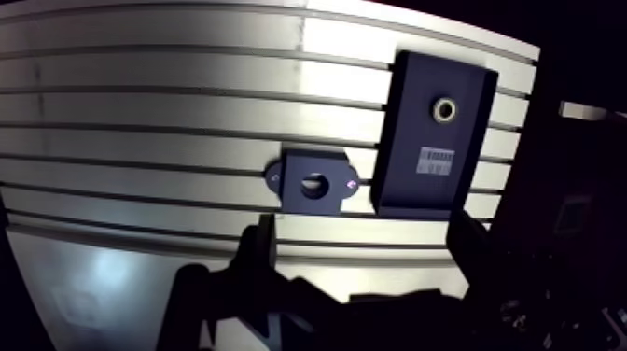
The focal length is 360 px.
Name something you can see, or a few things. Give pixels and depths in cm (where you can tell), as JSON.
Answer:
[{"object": "slotted table", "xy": [141, 122], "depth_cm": 40.8}, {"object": "dark rectangular tray", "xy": [421, 190], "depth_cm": 46.5}, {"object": "small ring-shaped bearing", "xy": [444, 111]}, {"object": "dark blue housing", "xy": [313, 186], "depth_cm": 45.5}, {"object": "white label", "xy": [435, 159], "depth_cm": 44.6}]

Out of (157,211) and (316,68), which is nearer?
(316,68)

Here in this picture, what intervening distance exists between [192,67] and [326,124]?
0.172m

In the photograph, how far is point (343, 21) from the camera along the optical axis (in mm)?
377

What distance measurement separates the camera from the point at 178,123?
1.353 feet

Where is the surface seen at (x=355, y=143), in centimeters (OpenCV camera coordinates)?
(7.1, -4.5, 44.7)

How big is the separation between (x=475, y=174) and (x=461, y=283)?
0.644 ft

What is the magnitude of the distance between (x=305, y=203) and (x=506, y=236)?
1719 millimetres

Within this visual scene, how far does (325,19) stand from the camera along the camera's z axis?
1.222ft

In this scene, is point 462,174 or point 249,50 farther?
point 462,174

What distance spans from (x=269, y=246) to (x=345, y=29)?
0.316m

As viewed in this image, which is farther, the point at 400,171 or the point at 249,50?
the point at 400,171

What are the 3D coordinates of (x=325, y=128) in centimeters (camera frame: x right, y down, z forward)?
(3.0, -6.1, 42.7)

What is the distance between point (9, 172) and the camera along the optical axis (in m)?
0.420

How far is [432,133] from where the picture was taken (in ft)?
1.414

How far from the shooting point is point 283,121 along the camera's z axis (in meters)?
0.421

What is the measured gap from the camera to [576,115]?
1.426m

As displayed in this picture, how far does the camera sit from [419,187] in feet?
1.517
